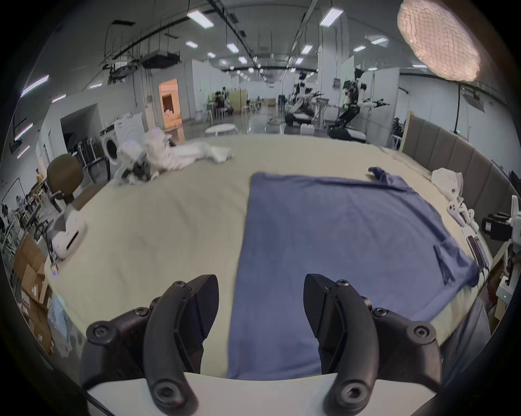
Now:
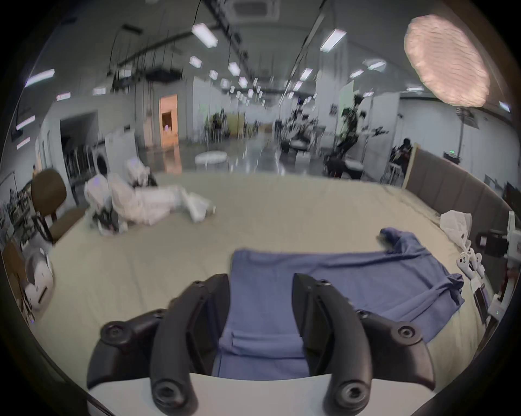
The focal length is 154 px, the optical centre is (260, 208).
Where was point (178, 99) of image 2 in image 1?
[177, 82]
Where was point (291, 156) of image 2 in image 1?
[295, 127]
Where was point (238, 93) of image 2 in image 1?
[238, 71]
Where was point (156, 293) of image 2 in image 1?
[194, 206]
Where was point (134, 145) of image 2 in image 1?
[142, 125]
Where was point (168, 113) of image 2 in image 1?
[169, 96]
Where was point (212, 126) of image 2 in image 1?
[215, 103]
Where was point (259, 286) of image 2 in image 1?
[281, 193]
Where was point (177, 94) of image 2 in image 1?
[177, 77]
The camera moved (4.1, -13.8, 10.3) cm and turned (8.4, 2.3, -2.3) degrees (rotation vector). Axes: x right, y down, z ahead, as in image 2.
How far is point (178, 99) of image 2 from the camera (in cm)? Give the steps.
Same point in image 1: (177, 82)
Lens distortion: too large to triangulate
Depth by eye ~ 487.6 cm
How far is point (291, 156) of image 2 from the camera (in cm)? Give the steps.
Same point in image 1: (295, 127)
Lens distortion: too large to triangulate
Depth by eye ~ 367.8 cm
